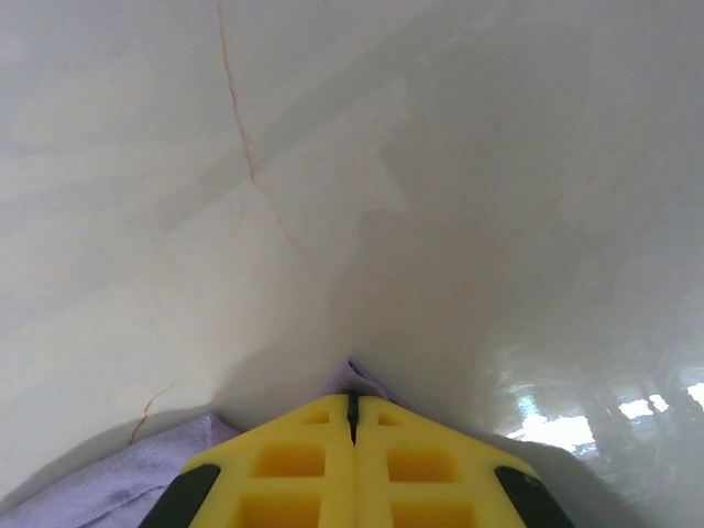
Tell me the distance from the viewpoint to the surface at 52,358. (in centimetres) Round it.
12 centimetres.
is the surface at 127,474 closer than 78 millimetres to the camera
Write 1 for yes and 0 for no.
0
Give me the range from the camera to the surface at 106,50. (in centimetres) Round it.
8 centimetres.
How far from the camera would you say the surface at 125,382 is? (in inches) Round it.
4 inches.
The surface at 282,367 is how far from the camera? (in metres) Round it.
0.10 metres.
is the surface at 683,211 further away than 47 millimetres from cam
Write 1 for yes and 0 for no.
1
